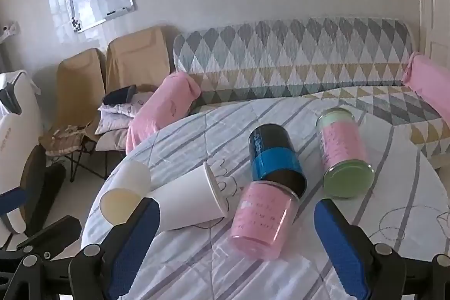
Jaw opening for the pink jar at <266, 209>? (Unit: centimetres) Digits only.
5.5

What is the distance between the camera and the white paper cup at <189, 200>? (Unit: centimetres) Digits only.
24.9

